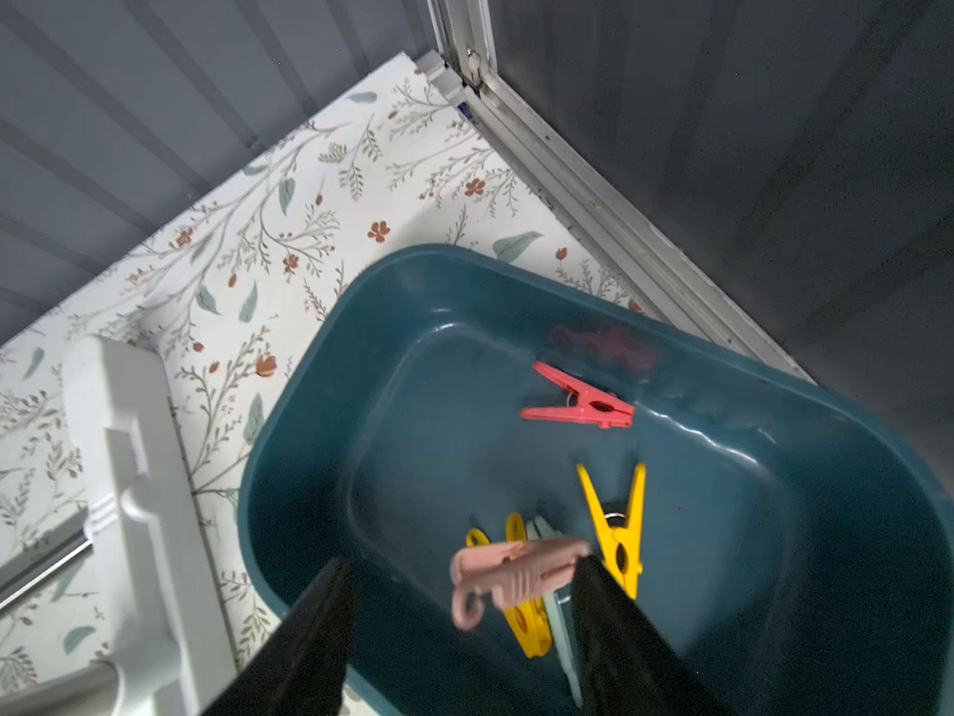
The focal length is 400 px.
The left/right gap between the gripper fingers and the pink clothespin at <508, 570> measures 1.3 centimetres to the right.
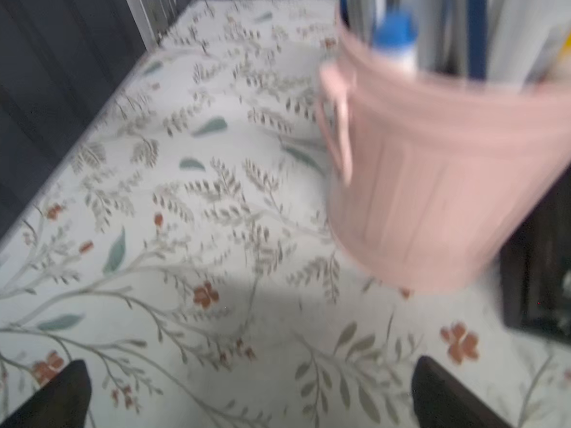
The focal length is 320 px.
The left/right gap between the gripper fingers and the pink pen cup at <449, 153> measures 6.1 centimetres to the right.
